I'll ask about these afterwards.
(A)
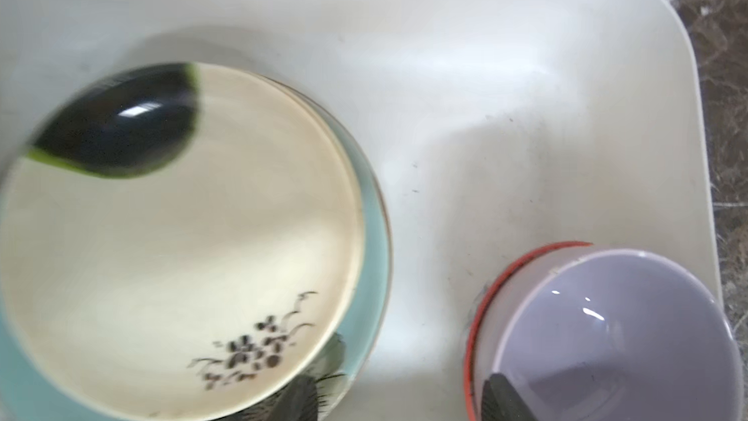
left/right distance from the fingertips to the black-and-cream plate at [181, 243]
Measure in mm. 104 mm to the left
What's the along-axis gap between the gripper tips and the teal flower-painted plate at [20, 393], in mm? 43 mm
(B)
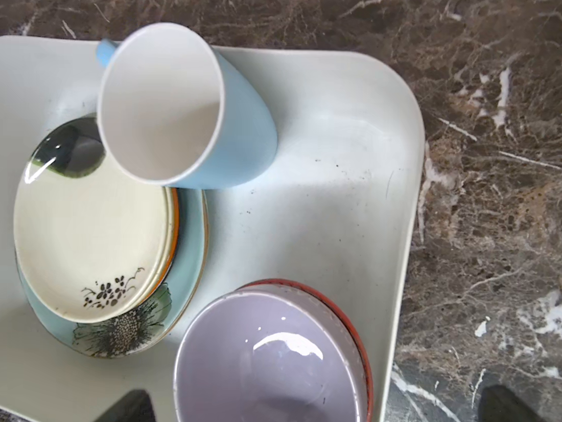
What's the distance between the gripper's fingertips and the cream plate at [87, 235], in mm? 276 mm
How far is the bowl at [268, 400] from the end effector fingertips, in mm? 144 mm
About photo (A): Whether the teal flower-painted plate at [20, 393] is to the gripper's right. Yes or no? no
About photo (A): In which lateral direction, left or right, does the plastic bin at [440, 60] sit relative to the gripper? right
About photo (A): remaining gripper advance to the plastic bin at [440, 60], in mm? 185 mm
